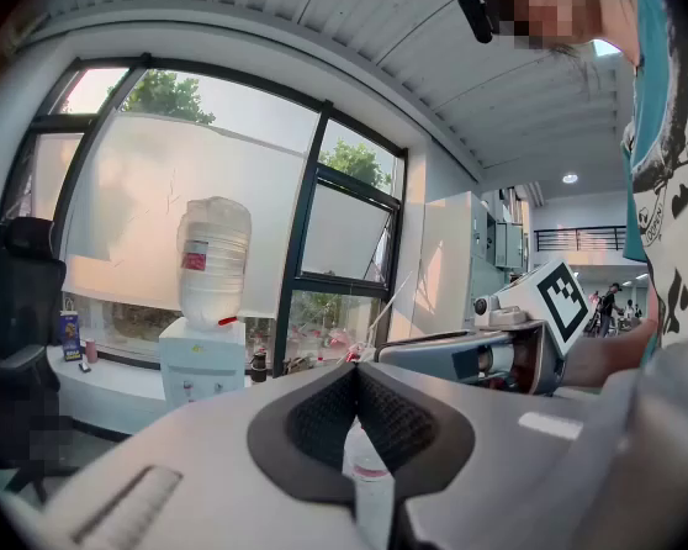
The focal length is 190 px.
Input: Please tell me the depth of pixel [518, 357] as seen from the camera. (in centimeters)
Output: Approx. 11 centimeters.
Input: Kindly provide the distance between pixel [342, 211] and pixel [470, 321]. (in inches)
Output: Approx. 49 inches.
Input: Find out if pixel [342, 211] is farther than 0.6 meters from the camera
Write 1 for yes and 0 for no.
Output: 1
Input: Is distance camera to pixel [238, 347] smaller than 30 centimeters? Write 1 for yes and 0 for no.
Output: 0
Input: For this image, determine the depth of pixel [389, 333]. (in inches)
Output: Approx. 62 inches.
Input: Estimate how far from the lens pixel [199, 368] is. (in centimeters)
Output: Approx. 49 centimeters.
